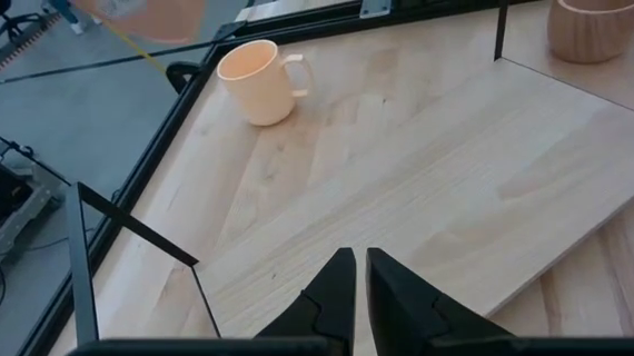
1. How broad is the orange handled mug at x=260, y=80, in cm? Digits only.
10.5
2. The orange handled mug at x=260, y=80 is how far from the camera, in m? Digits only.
0.455
